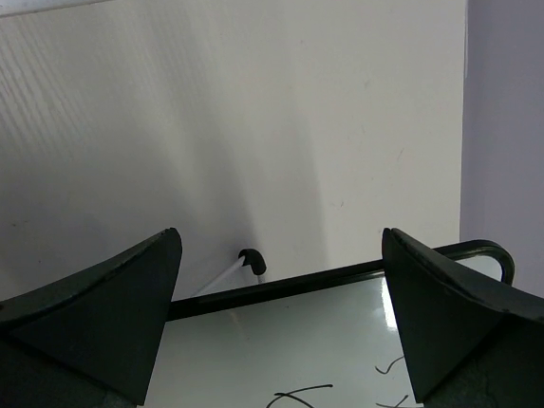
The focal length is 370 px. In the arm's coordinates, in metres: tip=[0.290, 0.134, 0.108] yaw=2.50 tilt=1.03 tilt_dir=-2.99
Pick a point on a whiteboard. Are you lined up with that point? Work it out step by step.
Whiteboard: pixel (313, 354)
Spot straight below the gripper: (160, 199)
Gap right in the picture ≈ 0.006 m
Gap up in the picture ≈ -0.052 m
Picture right, in the arm's axes = (cos(yaw), sin(yaw)) = (cos(2.50), sin(2.50)) = (-0.801, 0.598)
Picture up, in the arm's axes = (-sin(yaw), cos(yaw)) = (-0.598, -0.801)
Move = gap right · picture right + gap up · picture up = 0.006 · (-0.801, 0.598) + (-0.052) · (-0.598, -0.801) = (0.026, 0.045) m
Target = tip + move = (0.290, 0.134) + (0.026, 0.045) = (0.316, 0.179) m
Distance to move = √(0.026² + 0.045²) = 0.052 m
Lined up (within 0.02 m)? 0.052 ≥ 0.02, so no
